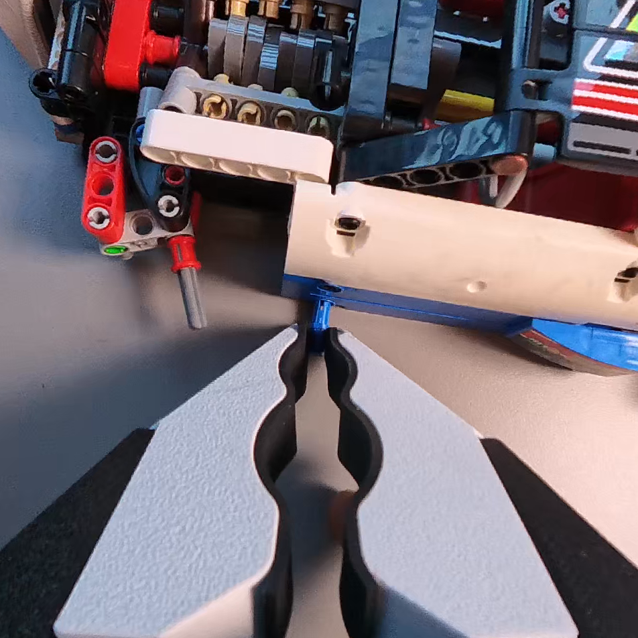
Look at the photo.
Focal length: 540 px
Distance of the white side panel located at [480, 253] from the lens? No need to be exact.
around 12 cm
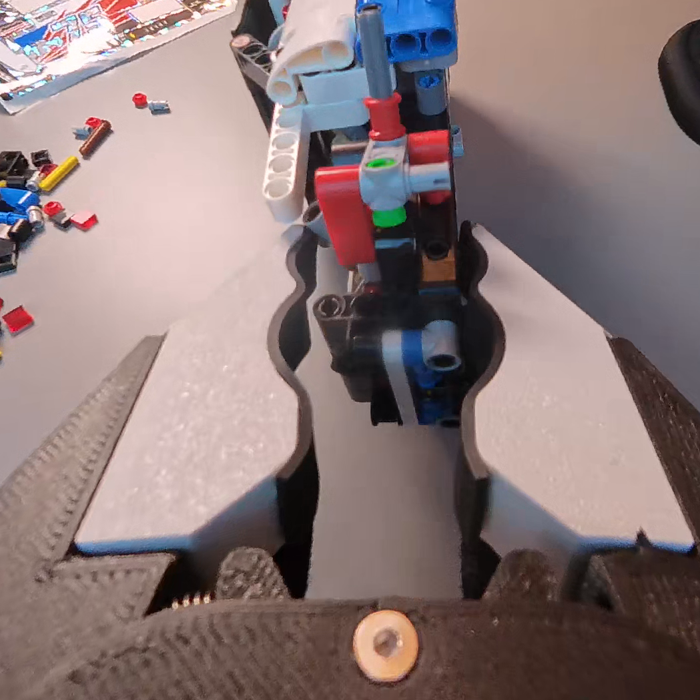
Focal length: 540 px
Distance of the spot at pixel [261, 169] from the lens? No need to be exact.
around 26 cm
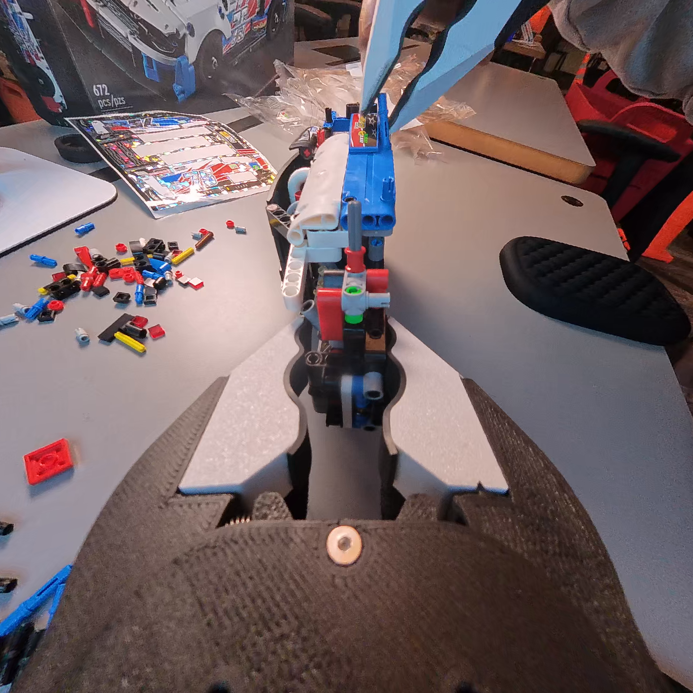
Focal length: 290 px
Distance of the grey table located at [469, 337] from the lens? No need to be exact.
around 25 cm
